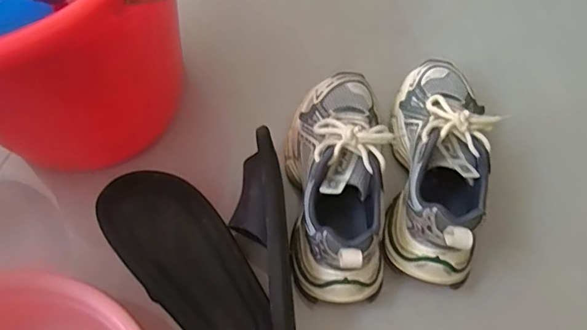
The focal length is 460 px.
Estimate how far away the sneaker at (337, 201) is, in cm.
55.3
